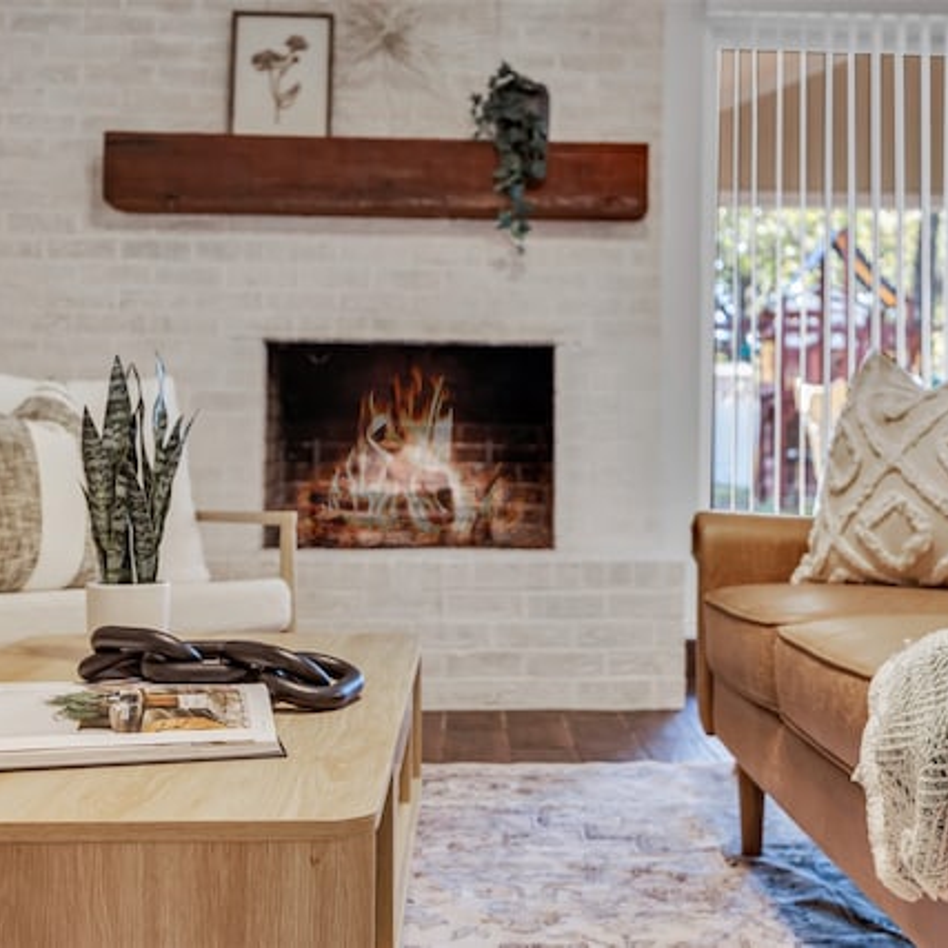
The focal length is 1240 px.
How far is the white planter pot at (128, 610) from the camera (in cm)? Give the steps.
Opposite edges: (85, 607), (171, 607)
Actual span: about 13.3 cm
Span in the image = 171 - 85 = 86 px
Depth = focal length * actual span / span in the image = 1240 * 13.3 / 86 = 191.8 cm
